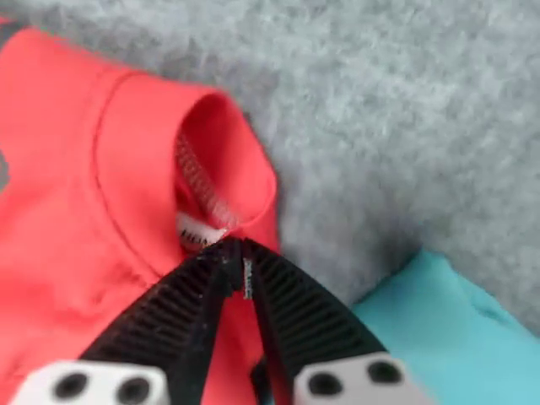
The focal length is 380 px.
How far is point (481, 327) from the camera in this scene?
0.381 feet

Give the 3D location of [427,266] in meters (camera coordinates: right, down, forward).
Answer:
(0.049, 0.021, 0.116)

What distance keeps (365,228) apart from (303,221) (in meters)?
0.020

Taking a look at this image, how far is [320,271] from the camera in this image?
0.134 m

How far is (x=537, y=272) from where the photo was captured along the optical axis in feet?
0.428

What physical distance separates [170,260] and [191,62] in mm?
57

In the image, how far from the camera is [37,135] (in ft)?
0.352

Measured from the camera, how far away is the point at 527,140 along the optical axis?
10.9cm

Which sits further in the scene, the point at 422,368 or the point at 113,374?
the point at 422,368

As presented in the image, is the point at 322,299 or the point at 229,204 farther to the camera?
the point at 229,204

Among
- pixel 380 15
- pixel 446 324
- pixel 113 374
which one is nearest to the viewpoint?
pixel 113 374

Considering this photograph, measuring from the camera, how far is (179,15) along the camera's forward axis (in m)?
0.099

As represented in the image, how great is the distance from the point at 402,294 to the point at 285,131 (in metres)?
0.063

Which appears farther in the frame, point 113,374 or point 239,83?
point 239,83

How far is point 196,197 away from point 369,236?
5.8 centimetres

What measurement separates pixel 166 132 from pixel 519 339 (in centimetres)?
12.1

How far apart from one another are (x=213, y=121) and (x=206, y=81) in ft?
0.036

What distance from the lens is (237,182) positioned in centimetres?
11.8

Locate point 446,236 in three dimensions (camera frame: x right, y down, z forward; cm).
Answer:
(5.9, 1.3, 12.4)

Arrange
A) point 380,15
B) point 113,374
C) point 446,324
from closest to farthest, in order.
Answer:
point 113,374 < point 380,15 < point 446,324

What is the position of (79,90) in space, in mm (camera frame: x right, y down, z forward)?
(-48, -28, 100)

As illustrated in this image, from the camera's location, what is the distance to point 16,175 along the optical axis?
115 millimetres

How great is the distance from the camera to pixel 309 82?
0.104m
